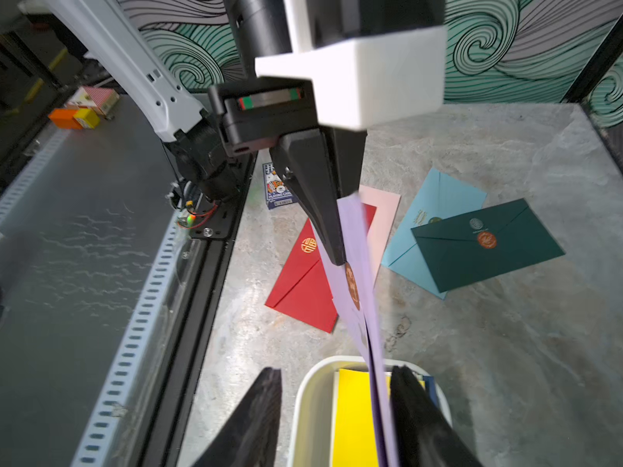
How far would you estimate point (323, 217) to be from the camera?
6.22 inches

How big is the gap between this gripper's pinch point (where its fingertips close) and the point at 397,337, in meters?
0.30

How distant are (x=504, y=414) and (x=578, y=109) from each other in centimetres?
58.9

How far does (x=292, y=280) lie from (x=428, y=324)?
0.21 metres

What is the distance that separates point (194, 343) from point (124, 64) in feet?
1.14

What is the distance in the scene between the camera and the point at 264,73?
0.419 feet

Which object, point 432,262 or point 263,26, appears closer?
point 263,26

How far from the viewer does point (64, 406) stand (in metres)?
0.39

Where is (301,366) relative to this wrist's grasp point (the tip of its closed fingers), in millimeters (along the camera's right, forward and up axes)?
(-20, 268, -121)

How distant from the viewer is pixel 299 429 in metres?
0.28

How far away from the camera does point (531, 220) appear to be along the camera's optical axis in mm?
410

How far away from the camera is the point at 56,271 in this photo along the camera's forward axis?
0.49 meters

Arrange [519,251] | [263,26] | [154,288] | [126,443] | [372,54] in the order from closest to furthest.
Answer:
[372,54]
[263,26]
[126,443]
[519,251]
[154,288]

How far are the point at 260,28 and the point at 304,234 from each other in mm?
333

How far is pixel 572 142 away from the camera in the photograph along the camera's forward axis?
0.47m

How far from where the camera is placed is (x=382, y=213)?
0.45 metres

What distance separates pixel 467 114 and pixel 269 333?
57.0 cm

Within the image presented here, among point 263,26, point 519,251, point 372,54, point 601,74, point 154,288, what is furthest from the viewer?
point 601,74

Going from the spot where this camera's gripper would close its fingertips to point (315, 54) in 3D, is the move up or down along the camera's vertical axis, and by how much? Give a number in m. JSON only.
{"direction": "up", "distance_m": 0.099}

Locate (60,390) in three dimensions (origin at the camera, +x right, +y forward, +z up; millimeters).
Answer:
(-348, 395, -204)

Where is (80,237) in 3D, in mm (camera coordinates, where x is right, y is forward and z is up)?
(-421, 513, -6)

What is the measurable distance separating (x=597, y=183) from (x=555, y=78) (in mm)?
294

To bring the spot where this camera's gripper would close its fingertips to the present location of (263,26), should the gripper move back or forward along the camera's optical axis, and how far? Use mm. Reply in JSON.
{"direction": "forward", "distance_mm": 40}

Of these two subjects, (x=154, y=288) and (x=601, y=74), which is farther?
(x=601, y=74)

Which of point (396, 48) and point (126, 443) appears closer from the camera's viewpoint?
point (396, 48)

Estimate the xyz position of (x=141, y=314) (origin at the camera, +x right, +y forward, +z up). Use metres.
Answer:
(-0.261, 0.428, -0.116)

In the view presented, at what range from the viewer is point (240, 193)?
50.7cm
